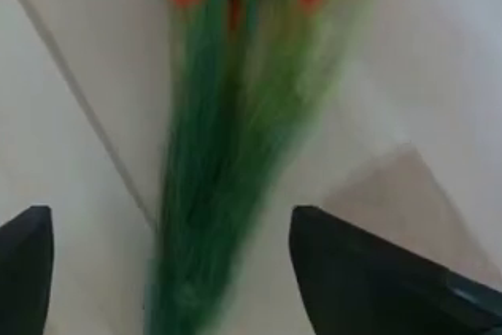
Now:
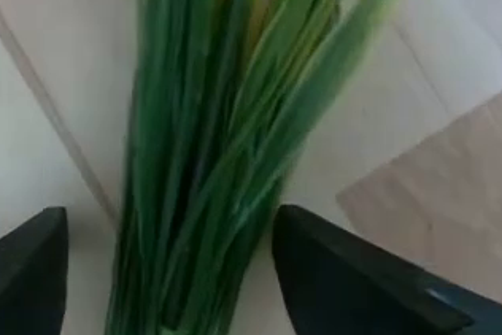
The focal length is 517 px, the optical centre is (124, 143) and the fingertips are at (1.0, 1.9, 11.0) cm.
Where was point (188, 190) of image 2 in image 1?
[210, 210]
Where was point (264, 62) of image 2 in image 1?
[256, 130]
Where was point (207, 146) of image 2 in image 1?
[222, 181]
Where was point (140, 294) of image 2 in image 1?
[172, 272]
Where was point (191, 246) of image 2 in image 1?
[209, 244]
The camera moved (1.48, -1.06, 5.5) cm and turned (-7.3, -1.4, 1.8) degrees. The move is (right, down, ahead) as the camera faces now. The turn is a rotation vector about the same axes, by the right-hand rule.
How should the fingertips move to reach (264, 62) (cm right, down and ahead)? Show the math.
In image 1: (256, 130)
Lens distortion: small
Without the rotation = (256, 130) rotated by (7.3, 1.4, -1.8) degrees = (270, 59)
Shift in x = 270 - 264 = 6 px, too small to triangulate
Depth ≈ 9.7 cm
Right of the camera = (x - centre x) × depth / focal length = (264 - 124) × 9.7 / 517 = 2.6 cm
Down from the camera = (y - centre y) × depth / focal length = (62 - 143) × 9.7 / 517 = -1.5 cm
From the fingertips = (right, down, depth) - fingertips = (2.6, -1.5, 9.7) - (1.0, 1.9, 11.0) = (1.6, -3.4, -1.3) cm
Would the fingertips close on that exact spot? no
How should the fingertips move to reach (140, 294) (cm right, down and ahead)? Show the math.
In image 1: (172, 272)
Lens distortion: small
Without the rotation = (172, 272) rotated by (7.3, 1.4, -1.8) degrees = (186, 202)
Shift in y = 202 - 294 = -92 px
Pixels from centre = 202 - 143 = 59 px
Depth = (focal length × move down - pixels from centre × move ahead) / shift = (517 × (-1.06) - 59 × 5.5) / (-92) = (-548.02 - 324.5) / (-92) = -872.52 / (-92) = 9.5 cm
Right of the camera = (x - centre x) × depth / focal length = (140 - 124) × 9.5 / 517 = 0.3 cm
Down from the camera = (y - centre y) × depth / focal length = (294 - 143) × 9.5 / 517 = 2.8 cm
From the fingertips = (right, down, depth) - fingertips = (0.3, 2.8, 9.5) - (1.0, 1.9, 11.0) = (-0.7, 0.9, -1.5) cm
Would the fingertips close on that exact spot? yes
